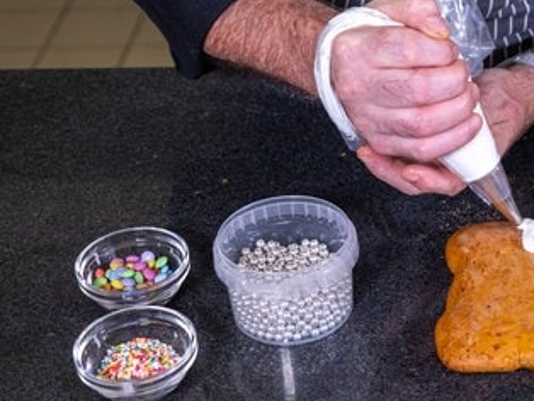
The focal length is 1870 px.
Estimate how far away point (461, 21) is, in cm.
126.8
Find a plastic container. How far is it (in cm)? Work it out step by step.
Location: (288, 289)
Opposite edges: (281, 197), (296, 344)
Apparent size = sqrt((296 - 281)^2 + (344 - 197)^2) = 148 px
Real size ≈ 9.6 cm
Depth = focal length * real size / apparent size = 1870 * 9.6 / 148 = 121.3 cm
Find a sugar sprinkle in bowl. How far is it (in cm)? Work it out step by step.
Location: (136, 354)
Opposite edges: (75, 367), (198, 340)
Apparent size = sqrt((198 - 75)^2 + (367 - 340)^2) = 126 px
Real size ≈ 8.1 cm
Depth = focal length * real size / apparent size = 1870 * 8.1 / 126 = 120.2 cm
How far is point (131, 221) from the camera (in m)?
1.327
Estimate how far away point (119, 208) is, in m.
1.343
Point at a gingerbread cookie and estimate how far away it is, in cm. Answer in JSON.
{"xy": [526, 311], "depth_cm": 121.4}
